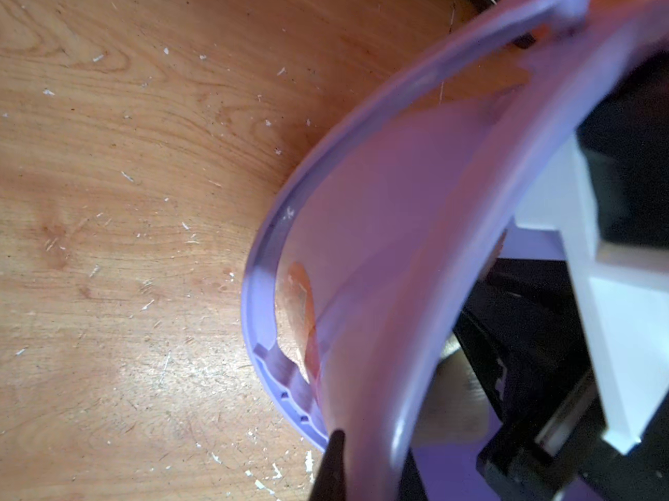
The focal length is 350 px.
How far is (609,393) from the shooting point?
0.258ft

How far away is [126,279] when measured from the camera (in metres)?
0.228

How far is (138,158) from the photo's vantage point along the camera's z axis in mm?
216

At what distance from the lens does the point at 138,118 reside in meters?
0.212

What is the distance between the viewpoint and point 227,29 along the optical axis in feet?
0.710

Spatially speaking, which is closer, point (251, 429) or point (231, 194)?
point (231, 194)

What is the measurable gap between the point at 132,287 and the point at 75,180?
0.065 metres

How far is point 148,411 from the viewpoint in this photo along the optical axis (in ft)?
0.821

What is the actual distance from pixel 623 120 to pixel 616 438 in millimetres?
77

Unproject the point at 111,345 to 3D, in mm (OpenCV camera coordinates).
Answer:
(-138, 56, 233)

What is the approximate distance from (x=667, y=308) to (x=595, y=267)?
0.025 meters

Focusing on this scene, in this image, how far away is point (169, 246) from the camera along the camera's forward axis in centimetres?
23.1

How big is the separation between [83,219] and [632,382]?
257 millimetres

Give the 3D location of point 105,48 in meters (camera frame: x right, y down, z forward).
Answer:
(-0.121, -0.101, 0.200)

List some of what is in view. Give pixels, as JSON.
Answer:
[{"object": "bucket", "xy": [402, 251]}]

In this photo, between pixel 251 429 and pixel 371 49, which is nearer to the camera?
pixel 371 49

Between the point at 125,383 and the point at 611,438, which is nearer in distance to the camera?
the point at 611,438

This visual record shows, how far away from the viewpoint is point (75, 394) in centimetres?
23.3
